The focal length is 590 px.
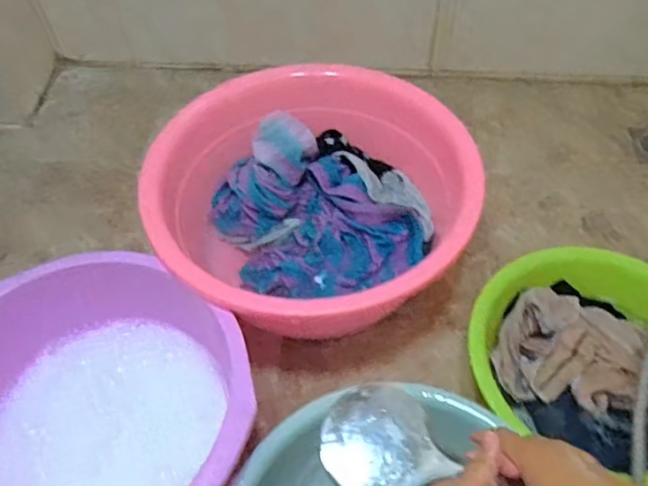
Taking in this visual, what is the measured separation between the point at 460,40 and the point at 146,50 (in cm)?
62.9

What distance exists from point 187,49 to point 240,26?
0.400 feet

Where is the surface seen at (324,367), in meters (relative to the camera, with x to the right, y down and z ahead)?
(0.000, 0.183, 0.865)

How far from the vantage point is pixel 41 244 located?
979mm

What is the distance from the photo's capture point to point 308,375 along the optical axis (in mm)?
855

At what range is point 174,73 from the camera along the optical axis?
1213 mm

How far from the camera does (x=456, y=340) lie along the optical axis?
0.85 meters

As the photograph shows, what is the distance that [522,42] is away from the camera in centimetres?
112.9

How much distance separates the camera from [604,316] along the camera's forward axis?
0.81 m

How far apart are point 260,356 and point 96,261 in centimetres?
27.7

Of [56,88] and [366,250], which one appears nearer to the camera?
[366,250]

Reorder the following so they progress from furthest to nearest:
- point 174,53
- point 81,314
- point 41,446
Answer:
point 174,53
point 81,314
point 41,446

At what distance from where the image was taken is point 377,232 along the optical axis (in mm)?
911

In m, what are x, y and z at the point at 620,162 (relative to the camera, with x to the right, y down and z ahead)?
(0.539, -0.147, 1.065)

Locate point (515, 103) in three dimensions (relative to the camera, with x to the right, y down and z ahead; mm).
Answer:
(376, -272, 1147)

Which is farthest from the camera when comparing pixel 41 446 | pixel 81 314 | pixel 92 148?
pixel 92 148

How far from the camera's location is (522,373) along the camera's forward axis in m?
0.78

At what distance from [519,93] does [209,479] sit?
36.52 inches

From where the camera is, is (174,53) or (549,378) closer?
(549,378)

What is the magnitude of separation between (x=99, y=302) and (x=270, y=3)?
0.64m

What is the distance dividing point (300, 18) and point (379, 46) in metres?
0.17

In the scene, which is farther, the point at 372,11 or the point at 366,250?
the point at 372,11

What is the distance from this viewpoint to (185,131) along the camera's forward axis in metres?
0.85
